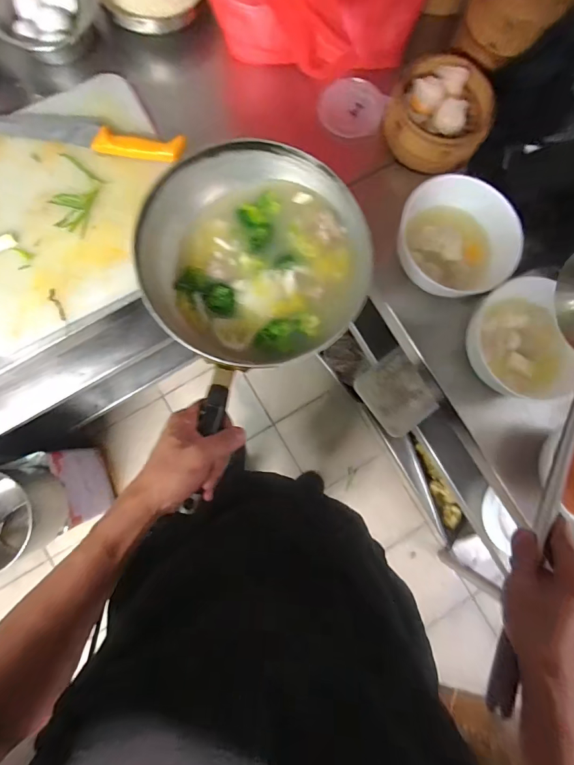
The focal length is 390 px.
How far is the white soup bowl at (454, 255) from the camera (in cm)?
60.6
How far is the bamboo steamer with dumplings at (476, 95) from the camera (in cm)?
64.3
